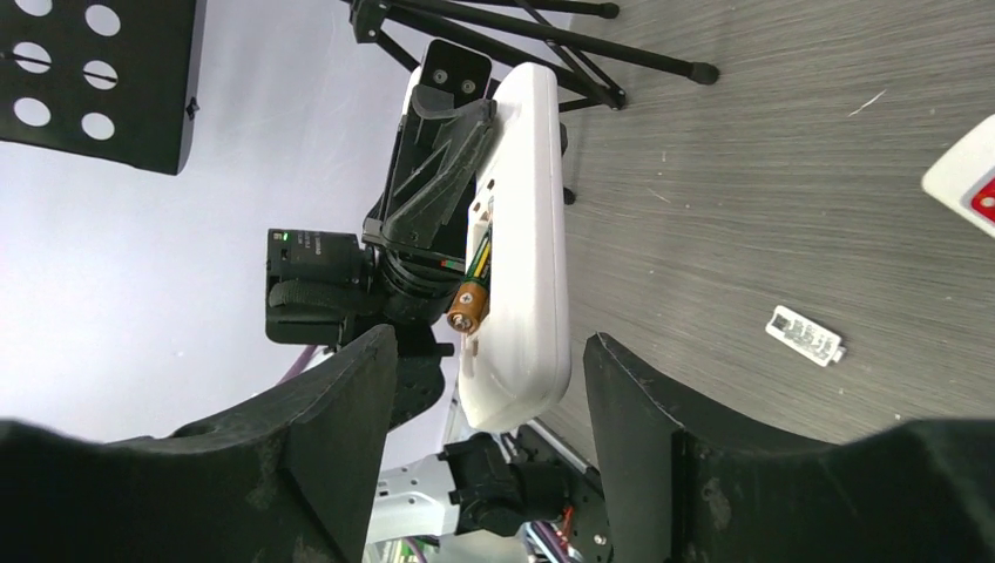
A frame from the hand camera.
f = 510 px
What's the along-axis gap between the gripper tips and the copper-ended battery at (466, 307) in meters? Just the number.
0.012
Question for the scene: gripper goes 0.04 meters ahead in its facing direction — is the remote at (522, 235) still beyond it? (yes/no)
No.
